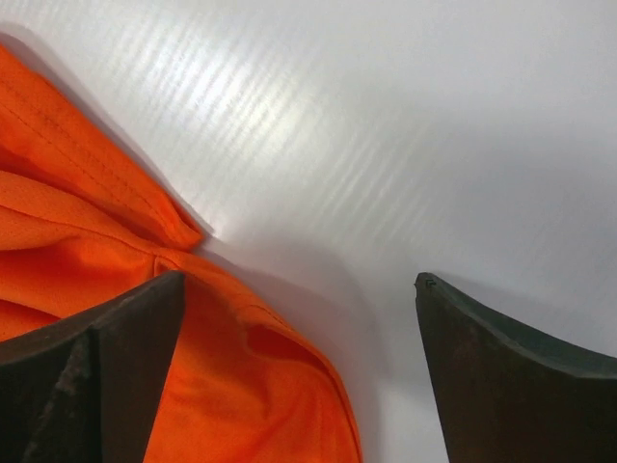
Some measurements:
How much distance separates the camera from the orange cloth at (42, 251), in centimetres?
About 15.7 centimetres.
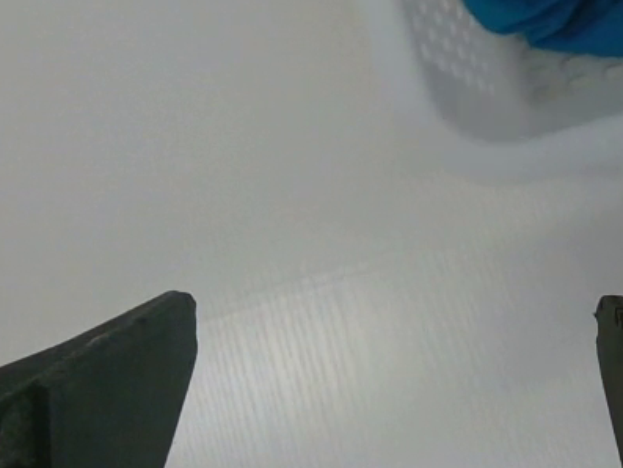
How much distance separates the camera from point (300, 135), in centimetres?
About 33.2 centimetres.
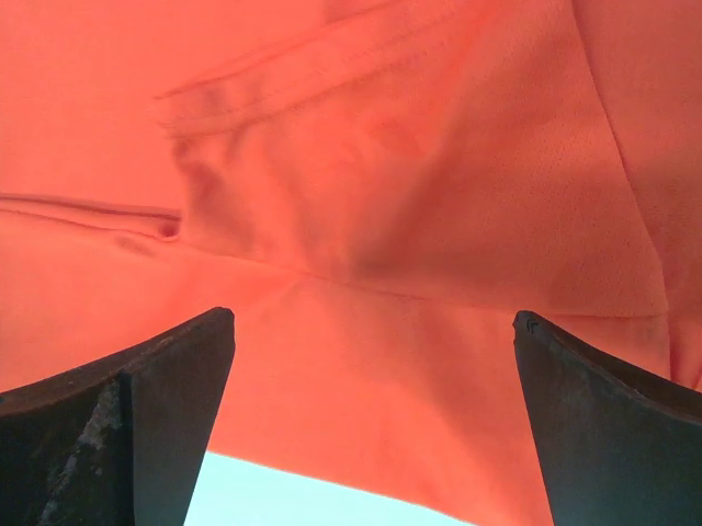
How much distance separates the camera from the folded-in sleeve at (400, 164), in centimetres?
About 17.3 centimetres.
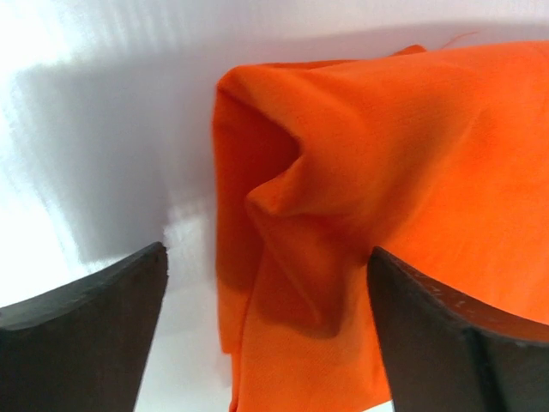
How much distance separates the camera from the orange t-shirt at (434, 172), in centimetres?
About 12.7 centimetres.
